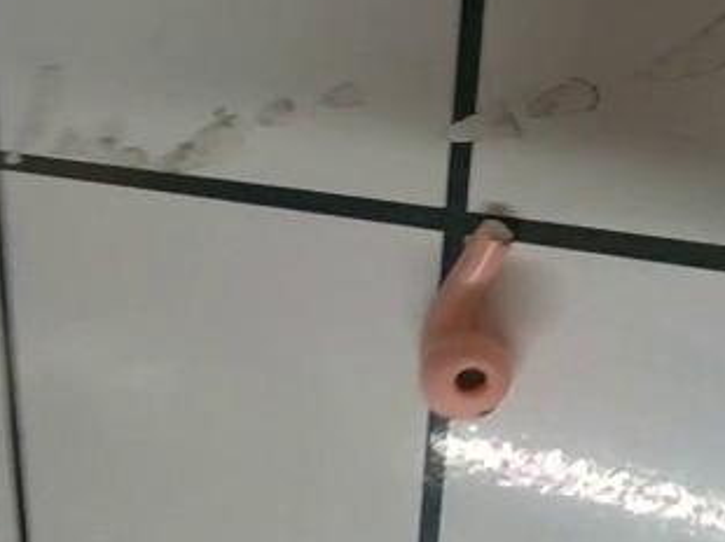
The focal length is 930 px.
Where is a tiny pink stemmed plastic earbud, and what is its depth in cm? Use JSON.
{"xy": [464, 358], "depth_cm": 14.2}
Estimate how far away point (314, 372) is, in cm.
17.2
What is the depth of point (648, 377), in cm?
14.5
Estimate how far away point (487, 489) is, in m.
0.163
